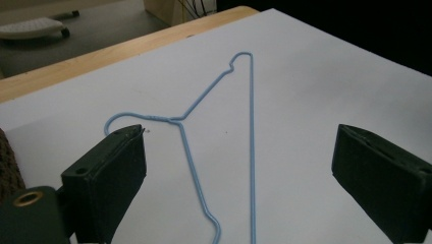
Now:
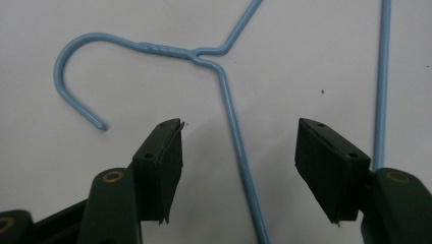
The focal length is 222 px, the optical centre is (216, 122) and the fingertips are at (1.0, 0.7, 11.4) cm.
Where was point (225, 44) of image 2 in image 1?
[184, 114]
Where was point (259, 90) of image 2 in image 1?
[198, 133]
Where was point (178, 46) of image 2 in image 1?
[163, 116]
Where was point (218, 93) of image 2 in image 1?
[180, 134]
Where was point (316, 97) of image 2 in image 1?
[223, 135]
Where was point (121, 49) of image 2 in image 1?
[136, 118]
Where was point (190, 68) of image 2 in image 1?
[167, 125]
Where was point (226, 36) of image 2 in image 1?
[185, 111]
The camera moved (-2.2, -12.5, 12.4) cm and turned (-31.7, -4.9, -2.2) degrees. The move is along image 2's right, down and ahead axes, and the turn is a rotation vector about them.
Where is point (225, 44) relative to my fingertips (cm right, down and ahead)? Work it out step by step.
In image 1: (184, 114)
Lens distortion: small
Without the rotation = (184, 114) rotated by (31.7, 4.9, 2.2) degrees = (202, -27)
Shift in y = -27 − 44 = -71 px
Pixels from centre = -27 − 122 = -149 px
Depth = (focal length × move down − pixels from centre × move ahead) ÷ shift = (222 × (-12.5) − (-149) × 12.4) ÷ (-71) = (-2775 − (-1847.6)) ÷ (-71) = -927.4 ÷ (-71) = 13.1 cm
Right of the camera = (x − centre x) × depth ÷ focal length = (225 − 216) × 13.1 ÷ 222 = 0.5 cm
Down from the camera = (y − centre y) × depth ÷ focal length = (44 − 122) × 13.1 ÷ 222 = -4.6 cm
From the fingertips = (right, down, depth) − fingertips = (0.5, -4.6, 13.1) − (1.0, 0.7, 11.4) = (-0.5, -5.3, 1.7) cm
Is that point where the fingertips would close? no
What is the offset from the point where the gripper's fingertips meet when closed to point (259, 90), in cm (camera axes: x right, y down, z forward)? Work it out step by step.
In image 1: (198, 133)
Lens distortion: small
Without the rotation = (198, 133) rotated by (31.7, 4.9, 2.2) degrees = (219, -1)
Shift in y = -1 − 90 = -91 px
Pixels from centre = -1 − 122 = -123 px
Depth = (focal length × move down − pixels from centre × move ahead) ÷ shift = (222 × (-12.5) − (-123) × 12.4) ÷ (-91) = (-2775 − (-1525.2)) ÷ (-91) = -1249.8 ÷ (-91) = 13.7 cm
Right of the camera = (x − centre x) × depth ÷ focal length = (259 − 216) × 13.7 ÷ 222 = 2.7 cm
Down from the camera = (y − centre y) × depth ÷ focal length = (90 − 122) × 13.7 ÷ 222 = -2.0 cm
From the fingertips = (right, down, depth) − fingertips = (2.7, -2.0, 13.7) − (1.0, 0.7, 11.4) = (1.7, -2.7, 2.3) cm
Is that point where the fingertips would close? no
